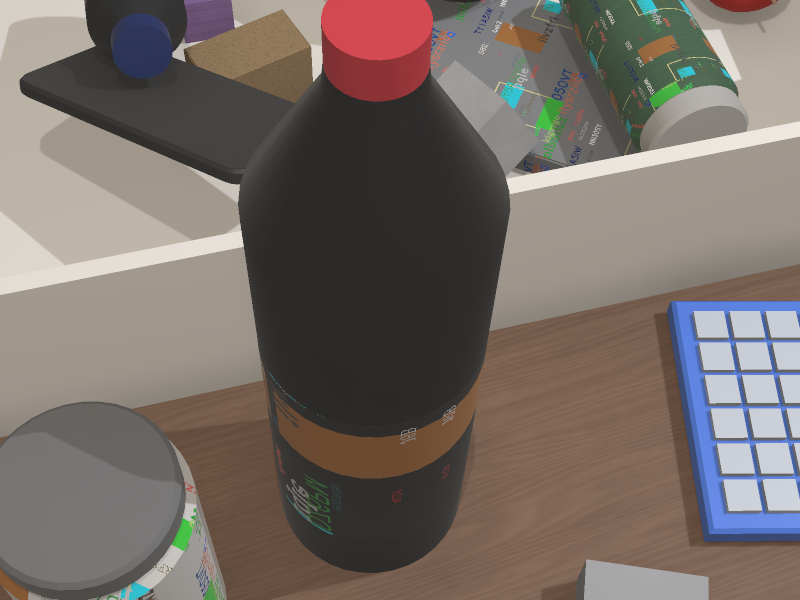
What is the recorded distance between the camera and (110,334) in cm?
53.7

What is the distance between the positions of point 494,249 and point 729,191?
0.797 feet

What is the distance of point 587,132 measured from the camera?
67.9 cm

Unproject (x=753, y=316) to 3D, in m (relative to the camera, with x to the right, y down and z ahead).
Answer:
(0.185, 0.009, 0.617)

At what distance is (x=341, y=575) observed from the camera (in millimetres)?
555

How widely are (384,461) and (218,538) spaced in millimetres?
147

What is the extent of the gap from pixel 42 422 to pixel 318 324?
0.128m

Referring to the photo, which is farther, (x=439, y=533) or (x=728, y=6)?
(x=728, y=6)

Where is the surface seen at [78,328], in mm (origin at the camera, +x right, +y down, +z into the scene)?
(-143, 13, 526)

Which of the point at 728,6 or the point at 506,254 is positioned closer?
the point at 506,254

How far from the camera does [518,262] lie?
57.7 cm

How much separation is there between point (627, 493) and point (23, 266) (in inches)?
13.38

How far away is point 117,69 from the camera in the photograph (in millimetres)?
634

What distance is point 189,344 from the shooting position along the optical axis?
562mm

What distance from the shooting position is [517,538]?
0.567 metres

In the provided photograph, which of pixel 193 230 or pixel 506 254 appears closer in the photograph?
pixel 506 254

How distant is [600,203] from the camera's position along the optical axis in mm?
552
